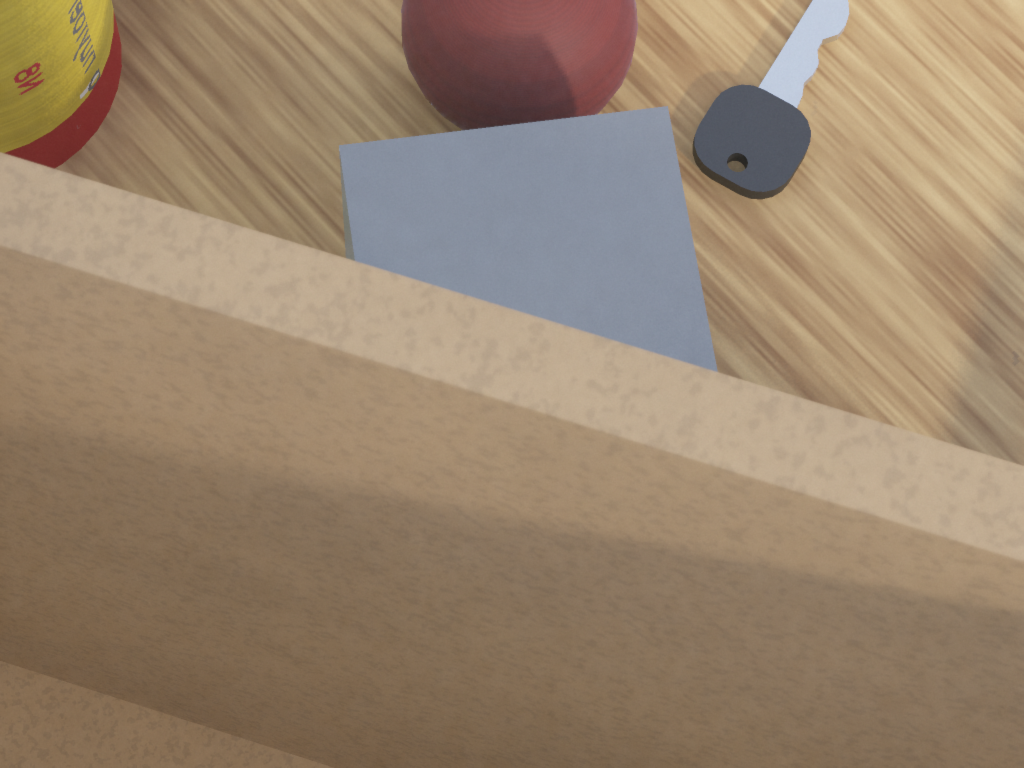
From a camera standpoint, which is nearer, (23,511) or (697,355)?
(23,511)

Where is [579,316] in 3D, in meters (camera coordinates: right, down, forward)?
(0.011, -0.011, 0.405)

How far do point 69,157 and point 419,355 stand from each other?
0.259 metres

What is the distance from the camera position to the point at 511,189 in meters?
0.412

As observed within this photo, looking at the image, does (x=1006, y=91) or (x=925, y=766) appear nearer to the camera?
(x=925, y=766)

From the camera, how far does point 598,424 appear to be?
22.6cm

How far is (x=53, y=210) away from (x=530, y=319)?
0.046m

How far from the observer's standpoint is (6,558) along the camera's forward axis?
13.99 inches

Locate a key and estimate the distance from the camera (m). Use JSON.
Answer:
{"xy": [768, 113], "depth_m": 0.477}

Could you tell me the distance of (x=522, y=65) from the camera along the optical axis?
1.445ft

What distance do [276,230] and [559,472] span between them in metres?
0.236

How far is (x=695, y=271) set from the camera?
408 millimetres

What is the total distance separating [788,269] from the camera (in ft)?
1.542

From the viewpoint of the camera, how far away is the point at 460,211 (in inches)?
16.15

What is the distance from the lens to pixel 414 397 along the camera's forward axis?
23.3 centimetres

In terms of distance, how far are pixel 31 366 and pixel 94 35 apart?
0.198 m

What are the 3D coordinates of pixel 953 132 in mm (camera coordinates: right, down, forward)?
(86, -49, 481)

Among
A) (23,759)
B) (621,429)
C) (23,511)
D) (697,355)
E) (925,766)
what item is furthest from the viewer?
(23,759)
